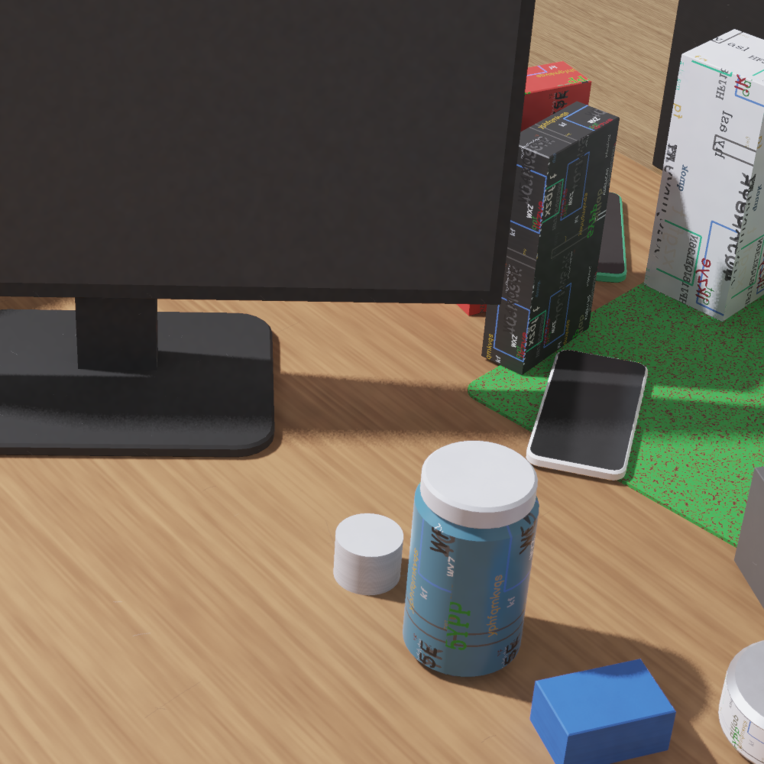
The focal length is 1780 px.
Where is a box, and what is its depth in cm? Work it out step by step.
Pixel: (602, 714)
Endpoints: (536, 730), (669, 701)
Size in the image = sqrt((669 - 536)^2 + (730 - 701)^2) = 136 px
Actual size ≈ 7.6 cm
Distance = focal length * actual size / size in the image = 1780 * 7.6 / 136 = 99.5 cm
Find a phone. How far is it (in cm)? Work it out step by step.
Pixel: (588, 415)
Endpoints: (541, 403), (635, 425)
Size in the image = sqrt((635 - 541)^2 + (425 - 403)^2) = 97 px
Actual size ≈ 6.8 cm
Distance = focal length * actual size / size in the image = 1780 * 6.8 / 97 = 124.8 cm
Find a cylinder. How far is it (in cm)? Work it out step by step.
Pixel: (367, 554)
Endpoints: (366, 595), (370, 513)
Size in the image = sqrt((370 - 366)^2 + (595 - 513)^2) = 82 px
Actual size ≈ 5.1 cm
Distance = focal length * actual size / size in the image = 1780 * 5.1 / 82 = 110.7 cm
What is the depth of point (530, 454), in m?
1.204
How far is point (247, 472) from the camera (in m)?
1.186
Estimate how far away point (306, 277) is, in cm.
121.4
